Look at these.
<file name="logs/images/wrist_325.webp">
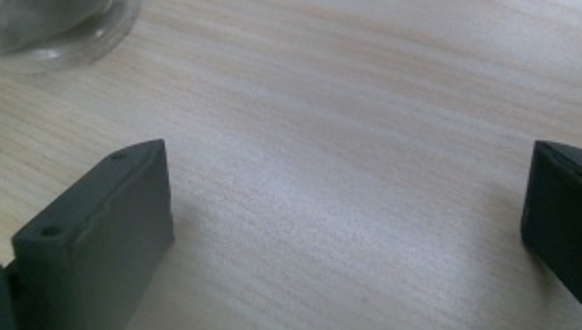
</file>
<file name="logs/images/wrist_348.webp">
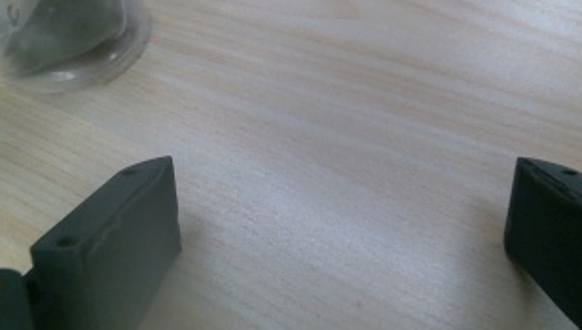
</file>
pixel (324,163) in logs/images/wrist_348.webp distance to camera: 0.122 m
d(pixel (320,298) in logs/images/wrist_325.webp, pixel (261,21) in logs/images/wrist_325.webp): 0.088 m
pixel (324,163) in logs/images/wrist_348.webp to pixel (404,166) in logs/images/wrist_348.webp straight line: 0.024 m
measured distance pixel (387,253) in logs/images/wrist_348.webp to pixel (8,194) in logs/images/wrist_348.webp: 0.110 m
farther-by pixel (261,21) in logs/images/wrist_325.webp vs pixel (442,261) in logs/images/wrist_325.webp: 0.035 m
